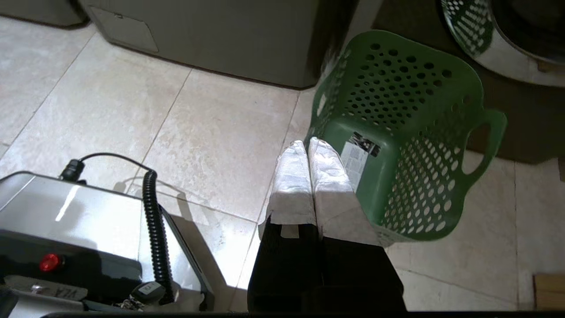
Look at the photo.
Q: Where in the image can you see a label?
A: (359, 155)
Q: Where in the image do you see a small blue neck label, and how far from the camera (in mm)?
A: Not in this picture.
